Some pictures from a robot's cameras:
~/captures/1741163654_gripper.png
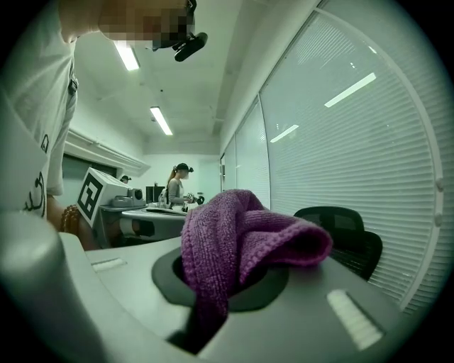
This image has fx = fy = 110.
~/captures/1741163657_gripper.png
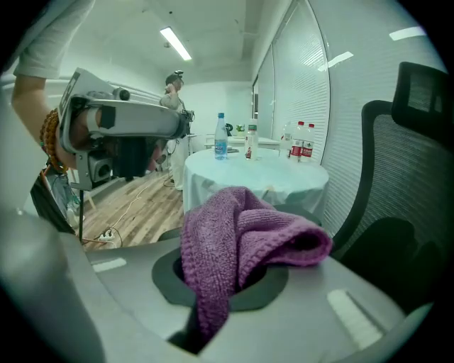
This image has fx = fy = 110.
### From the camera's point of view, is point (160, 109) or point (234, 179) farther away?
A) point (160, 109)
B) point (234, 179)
B

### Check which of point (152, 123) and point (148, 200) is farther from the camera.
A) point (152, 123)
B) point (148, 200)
B

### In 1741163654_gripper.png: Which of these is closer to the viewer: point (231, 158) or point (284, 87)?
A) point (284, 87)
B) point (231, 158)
A

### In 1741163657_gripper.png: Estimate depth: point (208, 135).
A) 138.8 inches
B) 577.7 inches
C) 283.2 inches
A

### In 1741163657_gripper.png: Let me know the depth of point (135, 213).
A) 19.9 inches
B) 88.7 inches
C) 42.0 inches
C

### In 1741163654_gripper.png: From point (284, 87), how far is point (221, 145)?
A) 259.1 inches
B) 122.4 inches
B

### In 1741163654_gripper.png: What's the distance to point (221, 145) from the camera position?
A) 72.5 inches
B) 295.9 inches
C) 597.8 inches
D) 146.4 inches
D

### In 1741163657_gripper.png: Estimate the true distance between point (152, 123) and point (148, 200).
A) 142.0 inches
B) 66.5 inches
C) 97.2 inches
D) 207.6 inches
B

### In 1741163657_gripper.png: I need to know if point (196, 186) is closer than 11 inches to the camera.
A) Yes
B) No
B

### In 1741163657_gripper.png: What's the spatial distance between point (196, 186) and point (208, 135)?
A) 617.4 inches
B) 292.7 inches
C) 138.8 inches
C

